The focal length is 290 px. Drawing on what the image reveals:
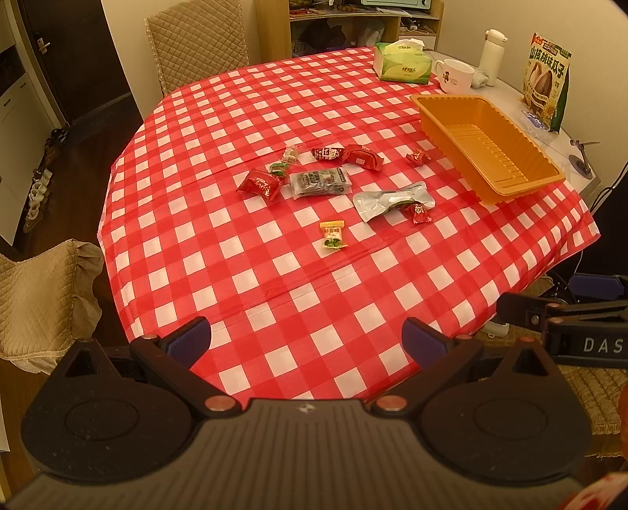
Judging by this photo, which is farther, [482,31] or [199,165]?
[482,31]

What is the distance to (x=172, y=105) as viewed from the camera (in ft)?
2.02

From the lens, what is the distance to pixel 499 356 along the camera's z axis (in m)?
0.07

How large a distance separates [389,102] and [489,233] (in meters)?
0.37

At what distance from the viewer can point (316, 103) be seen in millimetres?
575

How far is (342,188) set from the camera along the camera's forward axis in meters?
0.42

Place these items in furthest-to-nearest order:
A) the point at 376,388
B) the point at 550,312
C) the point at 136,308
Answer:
the point at 136,308
the point at 376,388
the point at 550,312

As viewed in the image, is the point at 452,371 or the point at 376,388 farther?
the point at 376,388

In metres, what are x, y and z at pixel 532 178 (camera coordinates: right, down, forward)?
(0.438, -0.134, 0.429)

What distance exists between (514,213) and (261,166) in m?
0.43

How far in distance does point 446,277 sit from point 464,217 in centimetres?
10.9

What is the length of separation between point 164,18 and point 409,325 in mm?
1383

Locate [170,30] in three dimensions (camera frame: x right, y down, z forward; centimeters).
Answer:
(-57.7, -92.7, 88.5)

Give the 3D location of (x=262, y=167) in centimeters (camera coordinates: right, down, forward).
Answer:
(-7.1, -12.9, 45.6)

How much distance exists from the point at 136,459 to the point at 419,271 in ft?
1.18

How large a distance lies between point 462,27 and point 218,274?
5.372 feet

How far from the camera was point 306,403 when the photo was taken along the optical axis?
60mm

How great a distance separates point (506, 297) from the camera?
0.15 m

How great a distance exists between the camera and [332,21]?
4.096 ft

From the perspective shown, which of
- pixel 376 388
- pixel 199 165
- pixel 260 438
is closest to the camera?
pixel 260 438

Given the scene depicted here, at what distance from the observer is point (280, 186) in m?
0.42

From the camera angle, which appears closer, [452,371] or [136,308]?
[452,371]

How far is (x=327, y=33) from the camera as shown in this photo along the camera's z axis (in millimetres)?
1258
